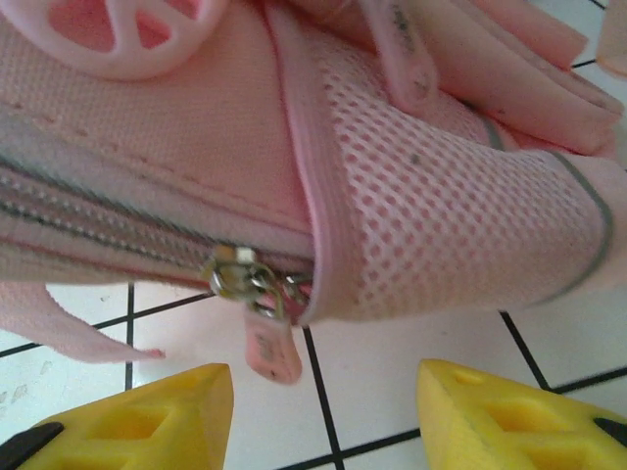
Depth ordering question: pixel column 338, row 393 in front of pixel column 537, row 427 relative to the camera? no
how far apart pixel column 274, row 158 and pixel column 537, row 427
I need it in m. 0.067 meters
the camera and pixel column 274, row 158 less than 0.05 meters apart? no
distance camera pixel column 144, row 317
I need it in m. 0.227 meters
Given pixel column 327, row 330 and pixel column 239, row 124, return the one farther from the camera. pixel column 327, row 330
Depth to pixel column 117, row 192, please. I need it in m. 0.059 meters
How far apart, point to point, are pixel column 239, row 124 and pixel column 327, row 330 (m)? 0.155 meters
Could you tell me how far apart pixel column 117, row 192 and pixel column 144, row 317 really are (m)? 0.189 meters
